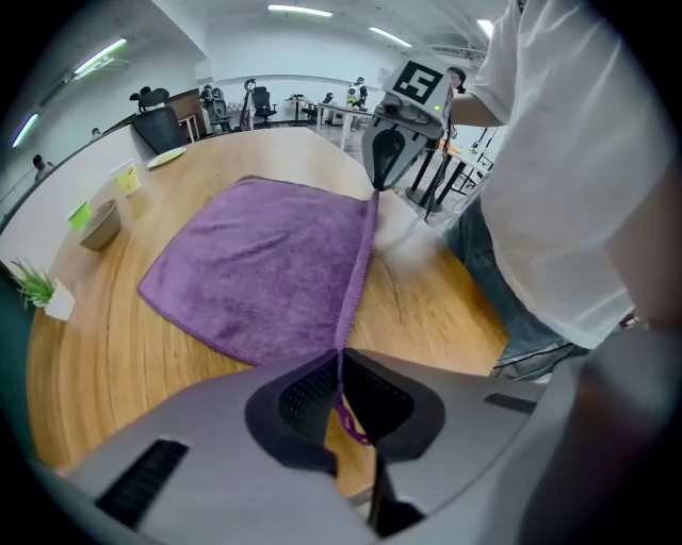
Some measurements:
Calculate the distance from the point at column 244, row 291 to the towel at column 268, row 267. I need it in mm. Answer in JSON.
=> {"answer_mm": 36}
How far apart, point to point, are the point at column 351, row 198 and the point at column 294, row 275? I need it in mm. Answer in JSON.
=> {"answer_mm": 184}
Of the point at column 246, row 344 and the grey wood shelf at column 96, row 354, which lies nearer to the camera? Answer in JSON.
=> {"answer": null}
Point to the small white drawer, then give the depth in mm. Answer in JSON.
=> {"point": null, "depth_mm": null}
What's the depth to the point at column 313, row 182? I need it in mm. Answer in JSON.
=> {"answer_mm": 288}
